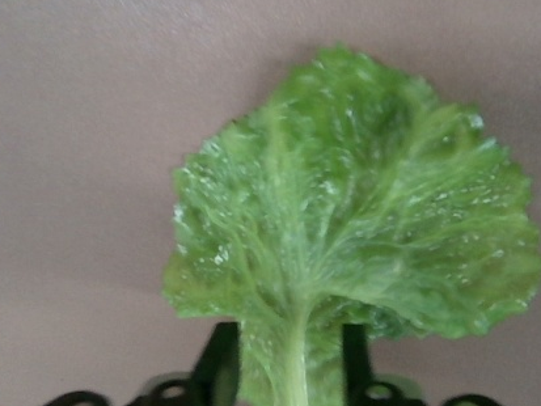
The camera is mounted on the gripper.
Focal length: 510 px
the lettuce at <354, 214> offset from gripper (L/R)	Right by 22 mm.
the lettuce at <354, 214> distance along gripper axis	14 mm.
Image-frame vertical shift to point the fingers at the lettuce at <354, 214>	Up.
